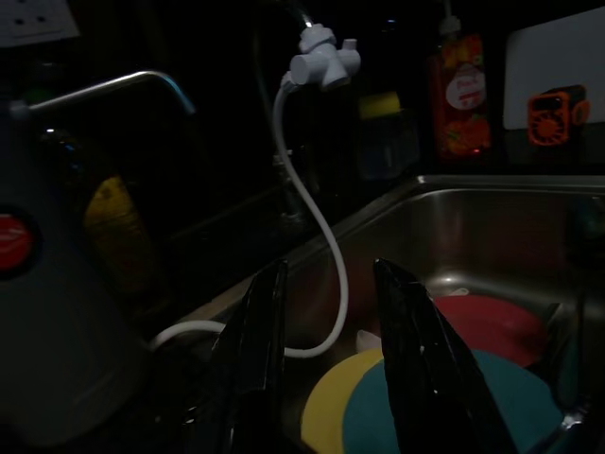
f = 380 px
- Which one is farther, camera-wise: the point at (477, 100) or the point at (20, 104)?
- The point at (477, 100)
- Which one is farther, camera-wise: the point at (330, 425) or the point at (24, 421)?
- The point at (330, 425)
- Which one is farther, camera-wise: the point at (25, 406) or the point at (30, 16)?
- The point at (30, 16)
